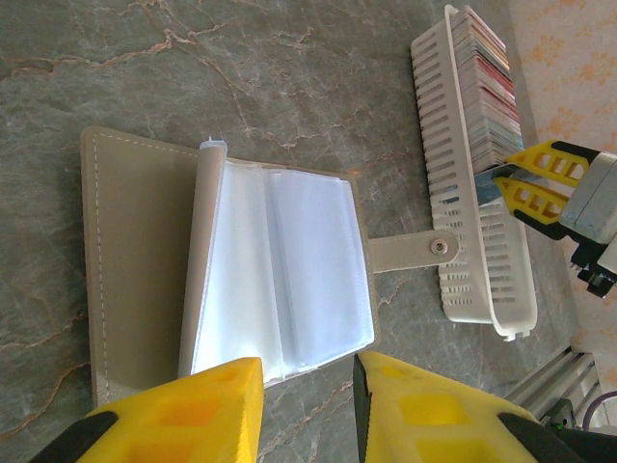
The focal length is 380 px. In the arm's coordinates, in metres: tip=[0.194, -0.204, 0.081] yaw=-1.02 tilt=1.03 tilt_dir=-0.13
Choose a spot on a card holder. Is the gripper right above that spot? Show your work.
Card holder: pixel (281, 261)
Going straight down, the gripper lands at: (188, 364)
Error right in the image: about 0.044 m
Error up in the image: about 0.043 m
Image right, in the arm's axes = (cos(yaw), sin(yaw)) = (cos(-1.02), sin(-1.02)) = (0.523, -0.852)
Image up, in the arm's axes = (-sin(yaw), cos(yaw)) = (0.852, 0.523)
Move = error right * image right + error up * image up = 0.044 * (0.523, -0.852) + 0.043 * (0.852, 0.523) = (0.060, -0.015) m
Target = tip + move = (0.194, -0.204) + (0.060, -0.015) = (0.254, -0.219) m
Distance to move = sqrt(0.060^2 + (-0.015)^2) = 0.062 m
Lined up (within 0.02 m)? 0.062 >= 0.02, so no
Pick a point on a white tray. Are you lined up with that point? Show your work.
White tray: pixel (472, 251)
Going straight down, the gripper lands at: (188, 364)
Error right in the image: about 0.199 m
Error up in the image: about 0.068 m
Image right, in the arm's axes = (cos(yaw), sin(yaw)) = (cos(-1.02), sin(-1.02)) = (0.523, -0.852)
Image up, in the arm's axes = (-sin(yaw), cos(yaw)) = (0.852, 0.523)
Move = error right * image right + error up * image up = 0.199 * (0.523, -0.852) + 0.068 * (0.852, 0.523) = (0.162, -0.134) m
Target = tip + move = (0.194, -0.204) + (0.162, -0.134) = (0.356, -0.338) m
Distance to move = sqrt(0.162^2 + (-0.134)^2) = 0.210 m
Lined up (within 0.02 m)? 0.210 >= 0.02, so no
